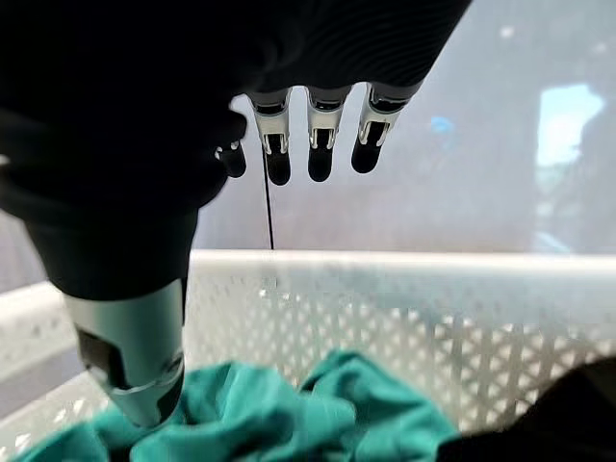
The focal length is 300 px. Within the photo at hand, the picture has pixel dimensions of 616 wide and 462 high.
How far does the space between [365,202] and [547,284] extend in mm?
282

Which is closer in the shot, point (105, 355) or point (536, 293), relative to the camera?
point (105, 355)

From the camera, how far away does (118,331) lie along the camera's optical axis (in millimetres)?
67

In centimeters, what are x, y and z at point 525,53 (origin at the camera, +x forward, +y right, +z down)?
(32.5, 25.0, -20.7)

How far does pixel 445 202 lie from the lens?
381mm

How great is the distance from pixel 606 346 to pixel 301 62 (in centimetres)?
18.9

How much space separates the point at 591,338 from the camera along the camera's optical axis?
147 mm

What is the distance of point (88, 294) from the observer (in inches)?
2.38

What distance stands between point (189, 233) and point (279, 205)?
41.1 cm

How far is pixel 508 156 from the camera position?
346 mm

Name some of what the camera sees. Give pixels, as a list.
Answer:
- teal cloth (290, 415)

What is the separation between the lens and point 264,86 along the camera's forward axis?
0.077 metres

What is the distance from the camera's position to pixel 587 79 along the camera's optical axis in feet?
1.009

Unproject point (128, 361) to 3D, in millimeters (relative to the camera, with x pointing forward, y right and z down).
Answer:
(71, -39, 27)

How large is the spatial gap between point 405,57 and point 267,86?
3.4cm

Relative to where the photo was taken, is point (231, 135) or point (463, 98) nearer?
point (231, 135)

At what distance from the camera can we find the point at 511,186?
351 mm

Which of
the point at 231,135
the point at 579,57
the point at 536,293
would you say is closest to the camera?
the point at 231,135
